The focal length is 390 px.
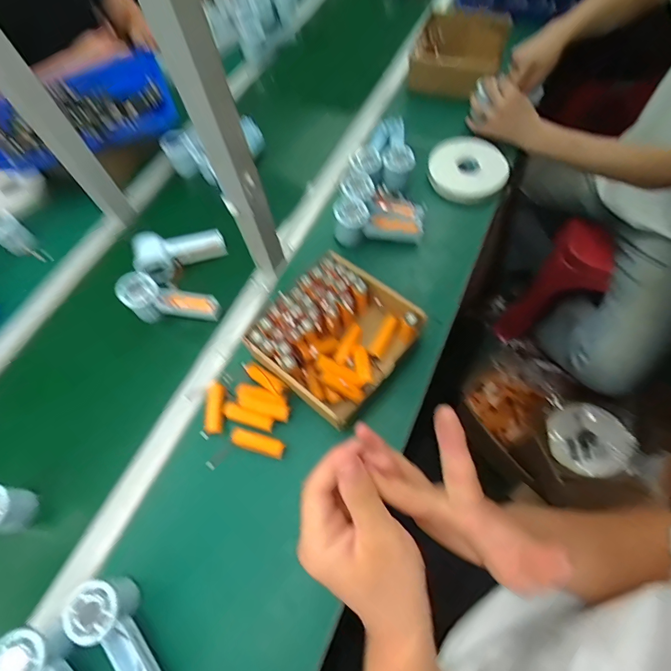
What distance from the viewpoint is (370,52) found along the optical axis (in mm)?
1209

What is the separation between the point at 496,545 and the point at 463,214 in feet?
1.861

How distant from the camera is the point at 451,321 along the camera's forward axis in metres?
0.610

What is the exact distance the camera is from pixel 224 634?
0.472m

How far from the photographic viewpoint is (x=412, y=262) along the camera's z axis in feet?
2.138

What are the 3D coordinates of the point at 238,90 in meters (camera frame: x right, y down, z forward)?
(-0.253, -0.640, 1.010)

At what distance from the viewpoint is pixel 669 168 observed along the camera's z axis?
0.727m

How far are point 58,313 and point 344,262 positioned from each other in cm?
50.7

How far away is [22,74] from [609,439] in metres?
1.315

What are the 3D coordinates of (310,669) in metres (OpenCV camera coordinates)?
(-0.029, 0.397, 0.460)

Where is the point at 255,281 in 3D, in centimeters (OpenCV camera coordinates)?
(-13.8, -9.4, 67.1)

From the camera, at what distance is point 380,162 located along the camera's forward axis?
706mm

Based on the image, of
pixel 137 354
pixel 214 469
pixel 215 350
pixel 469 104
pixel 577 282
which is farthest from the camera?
pixel 577 282

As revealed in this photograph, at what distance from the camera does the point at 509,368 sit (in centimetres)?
115.6

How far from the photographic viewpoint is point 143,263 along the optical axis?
677 millimetres

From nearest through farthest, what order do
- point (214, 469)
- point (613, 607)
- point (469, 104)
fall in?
point (613, 607) < point (214, 469) < point (469, 104)

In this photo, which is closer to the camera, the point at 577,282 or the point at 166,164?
the point at 166,164

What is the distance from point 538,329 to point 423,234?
88.7cm

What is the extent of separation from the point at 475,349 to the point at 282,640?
2.913 ft

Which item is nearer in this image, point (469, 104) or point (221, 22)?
point (469, 104)

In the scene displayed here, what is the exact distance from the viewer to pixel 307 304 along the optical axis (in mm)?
568

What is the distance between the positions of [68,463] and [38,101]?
1.958ft

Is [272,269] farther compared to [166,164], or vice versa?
[166,164]
